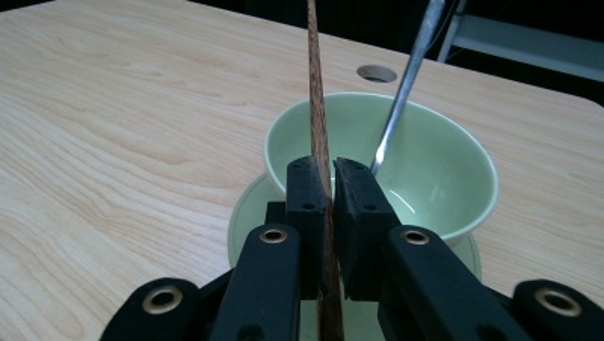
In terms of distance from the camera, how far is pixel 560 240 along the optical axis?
0.226 m

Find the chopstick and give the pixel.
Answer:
(320,136)

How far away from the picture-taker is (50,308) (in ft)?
0.555

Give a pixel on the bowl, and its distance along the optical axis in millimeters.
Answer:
(432, 165), 211 millimeters

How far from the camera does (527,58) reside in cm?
148.8

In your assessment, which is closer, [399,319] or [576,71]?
[399,319]

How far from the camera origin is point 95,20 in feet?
1.602

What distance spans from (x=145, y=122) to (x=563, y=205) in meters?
0.355

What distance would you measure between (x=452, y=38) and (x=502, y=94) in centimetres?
141.3

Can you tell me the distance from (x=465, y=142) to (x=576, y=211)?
0.135m

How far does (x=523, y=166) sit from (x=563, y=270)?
106 millimetres

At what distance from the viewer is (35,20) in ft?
1.557

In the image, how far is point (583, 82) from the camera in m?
1.644

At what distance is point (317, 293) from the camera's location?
0.082 metres

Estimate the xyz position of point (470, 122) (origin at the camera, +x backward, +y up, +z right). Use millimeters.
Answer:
(-334, 48, 170)

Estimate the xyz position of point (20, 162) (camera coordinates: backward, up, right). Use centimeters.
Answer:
(-25.2, 0.6, -22.0)

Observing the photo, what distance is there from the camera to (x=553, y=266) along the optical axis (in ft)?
0.687

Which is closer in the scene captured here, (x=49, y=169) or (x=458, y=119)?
(x=49, y=169)
